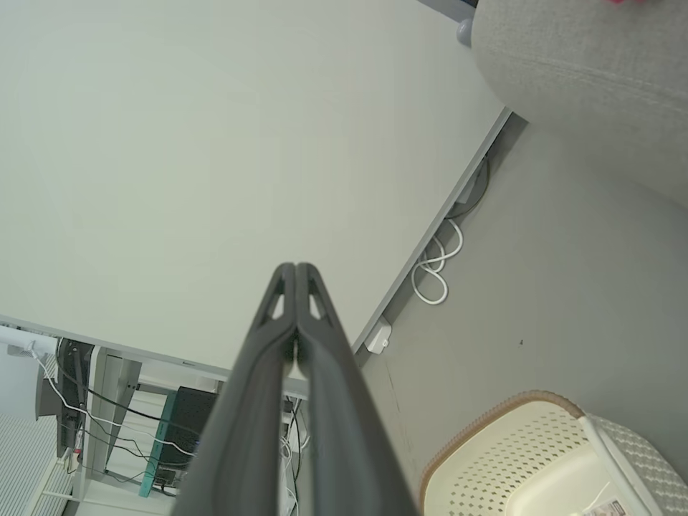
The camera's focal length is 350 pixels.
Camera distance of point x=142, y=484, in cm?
Looks like 151.8 centimeters.
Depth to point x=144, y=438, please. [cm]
163.7 centimeters from the camera.
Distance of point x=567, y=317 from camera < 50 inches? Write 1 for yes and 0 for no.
1
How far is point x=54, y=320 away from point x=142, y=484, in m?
About 1.196 meters.
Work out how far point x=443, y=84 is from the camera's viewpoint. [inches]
It's roughly 25.9 inches from the lens.
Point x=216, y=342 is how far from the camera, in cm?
Somewhere near 90.1 centimeters.
